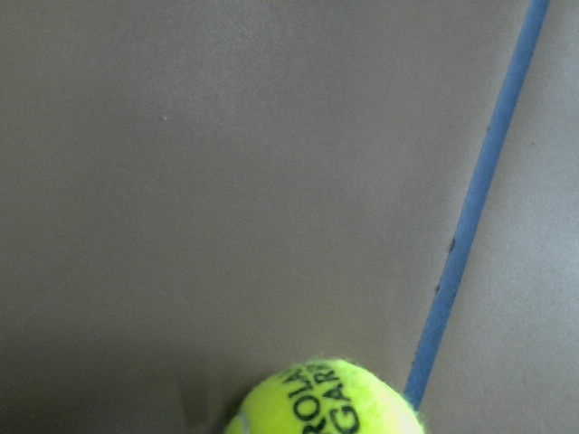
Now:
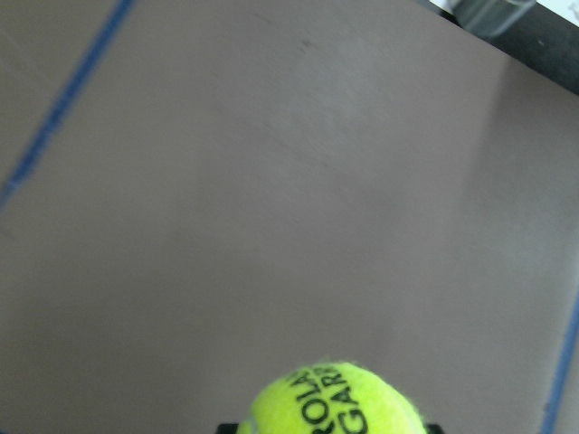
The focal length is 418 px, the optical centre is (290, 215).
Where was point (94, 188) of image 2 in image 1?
out of view
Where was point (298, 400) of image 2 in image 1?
moved
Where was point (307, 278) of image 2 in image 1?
[4, 43]
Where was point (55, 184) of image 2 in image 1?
out of view
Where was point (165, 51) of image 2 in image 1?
out of view
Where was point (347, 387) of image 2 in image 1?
moved
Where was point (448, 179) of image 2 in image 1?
out of view
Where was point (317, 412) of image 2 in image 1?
moved
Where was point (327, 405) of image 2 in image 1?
moved
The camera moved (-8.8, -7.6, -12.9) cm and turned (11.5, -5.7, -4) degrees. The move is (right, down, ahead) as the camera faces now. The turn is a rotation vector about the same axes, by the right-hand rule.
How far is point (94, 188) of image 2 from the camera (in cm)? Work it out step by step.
Match in image 1: out of view, so can't triangulate
Depth: about 26.7 cm
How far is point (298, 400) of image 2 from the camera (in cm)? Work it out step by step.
Match in image 1: it moved, so can't triangulate
Depth: about 13.0 cm
